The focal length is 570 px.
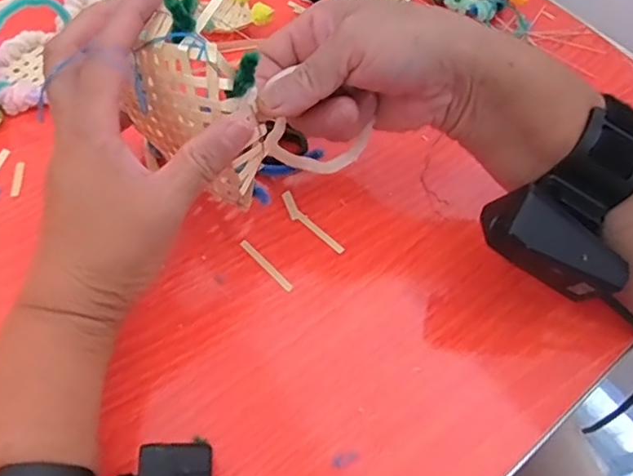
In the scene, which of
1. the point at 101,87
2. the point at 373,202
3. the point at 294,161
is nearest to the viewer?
the point at 101,87

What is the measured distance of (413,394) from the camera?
0.993 feet

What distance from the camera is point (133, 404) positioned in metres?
0.284

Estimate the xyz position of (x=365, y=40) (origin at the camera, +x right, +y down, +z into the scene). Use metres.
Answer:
(0.023, -0.092, 0.257)

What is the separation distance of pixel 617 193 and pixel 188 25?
22.0 centimetres

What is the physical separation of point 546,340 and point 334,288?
12.0 cm

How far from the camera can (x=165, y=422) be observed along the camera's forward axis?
0.922 feet

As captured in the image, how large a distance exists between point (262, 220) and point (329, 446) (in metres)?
0.132

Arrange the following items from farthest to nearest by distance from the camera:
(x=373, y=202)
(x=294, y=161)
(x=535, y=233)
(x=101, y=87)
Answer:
(x=373, y=202)
(x=294, y=161)
(x=535, y=233)
(x=101, y=87)

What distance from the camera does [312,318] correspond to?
31.7cm

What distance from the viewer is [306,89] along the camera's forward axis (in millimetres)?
270

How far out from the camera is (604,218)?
287 millimetres

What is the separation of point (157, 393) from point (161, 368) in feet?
0.043

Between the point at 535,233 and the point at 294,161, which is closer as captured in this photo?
the point at 535,233

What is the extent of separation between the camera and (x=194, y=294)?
0.317m

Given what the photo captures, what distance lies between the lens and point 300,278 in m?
0.328

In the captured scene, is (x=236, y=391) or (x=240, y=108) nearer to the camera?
(x=240, y=108)

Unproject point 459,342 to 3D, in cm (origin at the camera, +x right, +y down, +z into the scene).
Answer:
(7.7, 5.5, 31.8)

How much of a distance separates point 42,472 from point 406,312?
0.620 ft

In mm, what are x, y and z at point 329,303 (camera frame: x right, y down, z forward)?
(7, 35, 321)

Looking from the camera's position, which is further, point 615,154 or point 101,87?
point 615,154

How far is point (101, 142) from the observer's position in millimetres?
240

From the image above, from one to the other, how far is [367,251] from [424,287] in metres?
0.039
